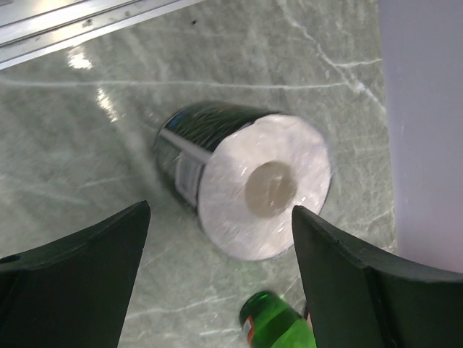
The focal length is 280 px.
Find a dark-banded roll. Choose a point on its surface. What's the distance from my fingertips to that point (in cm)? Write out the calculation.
Where the fingertips would meet: pixel (219, 209), depth ≈ 14.9 cm
Dark-banded roll: pixel (264, 185), depth ≈ 17.6 cm
Forward = object depth - fingertip depth = 17.6 - 14.9 = 2.7 cm
Right of the fingertips ≈ 2.7 cm
Down from the fingertips ≈ -1.1 cm
Distance = √(forward² + right² + down²) = √(2.7² + 2.7² + (-1.1)²) = 4.0 cm
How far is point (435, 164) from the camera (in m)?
0.36
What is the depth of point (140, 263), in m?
0.27
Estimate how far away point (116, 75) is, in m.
0.21
